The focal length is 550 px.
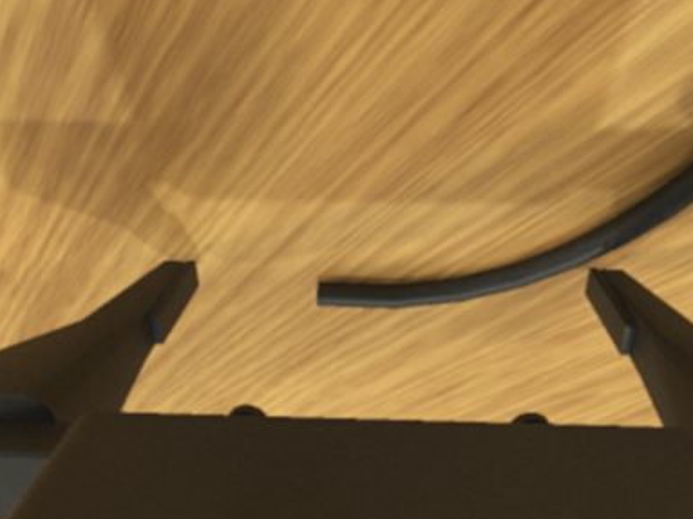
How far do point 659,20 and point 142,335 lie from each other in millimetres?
100

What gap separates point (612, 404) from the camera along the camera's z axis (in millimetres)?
176

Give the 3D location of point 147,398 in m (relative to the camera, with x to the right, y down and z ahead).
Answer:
(-0.067, 0.047, 0.193)

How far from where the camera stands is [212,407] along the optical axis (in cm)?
19.6

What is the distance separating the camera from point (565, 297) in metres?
0.132

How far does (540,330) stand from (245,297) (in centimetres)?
7.7

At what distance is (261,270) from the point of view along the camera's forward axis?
0.432 feet

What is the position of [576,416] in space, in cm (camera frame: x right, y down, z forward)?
(7.8, 5.3, 18.5)

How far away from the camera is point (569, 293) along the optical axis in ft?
0.430

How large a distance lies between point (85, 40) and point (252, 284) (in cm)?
6.7

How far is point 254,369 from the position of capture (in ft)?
0.564

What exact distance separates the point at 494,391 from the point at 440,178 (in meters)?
0.095

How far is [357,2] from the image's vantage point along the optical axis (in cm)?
7.8

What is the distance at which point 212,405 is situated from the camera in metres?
0.195

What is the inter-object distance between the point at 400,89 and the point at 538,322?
80mm

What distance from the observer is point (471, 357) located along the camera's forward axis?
15.8 cm

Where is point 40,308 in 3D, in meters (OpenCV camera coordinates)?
(-0.081, 0.013, 0.151)
